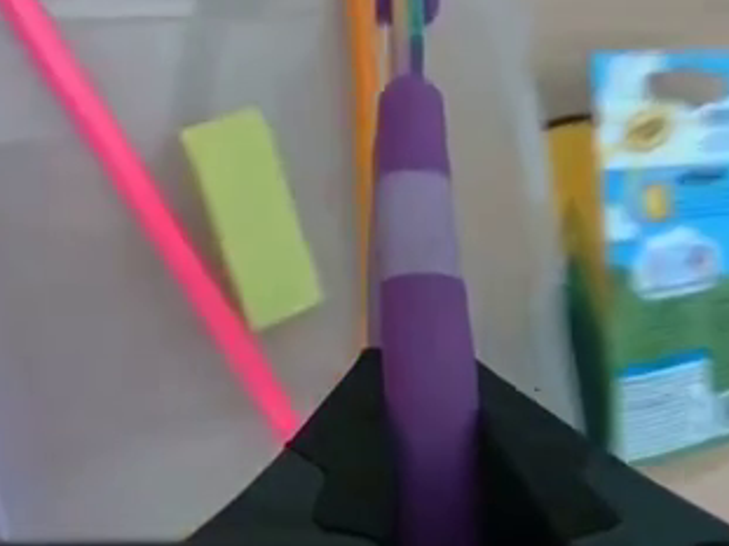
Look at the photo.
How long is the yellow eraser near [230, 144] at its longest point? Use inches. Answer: roughly 1.9 inches
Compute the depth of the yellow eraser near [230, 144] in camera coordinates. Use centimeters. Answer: roughly 17.5 centimeters
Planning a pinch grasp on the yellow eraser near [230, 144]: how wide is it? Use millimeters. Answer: roughly 20 millimeters
